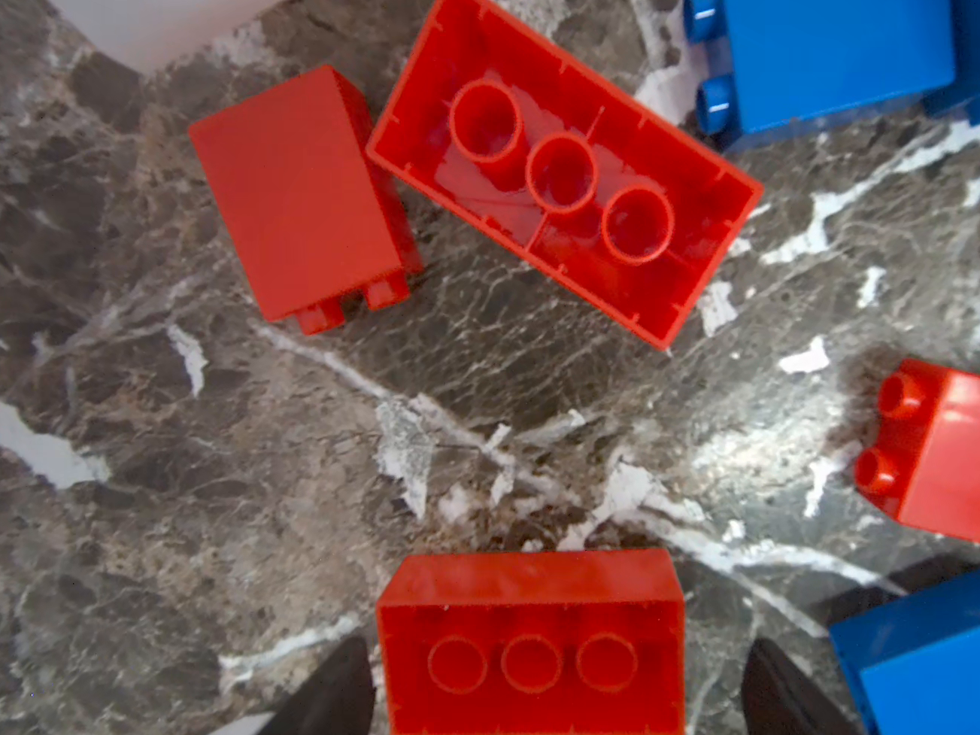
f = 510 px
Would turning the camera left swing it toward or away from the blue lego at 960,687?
away from

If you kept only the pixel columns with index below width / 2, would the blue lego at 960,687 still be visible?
no

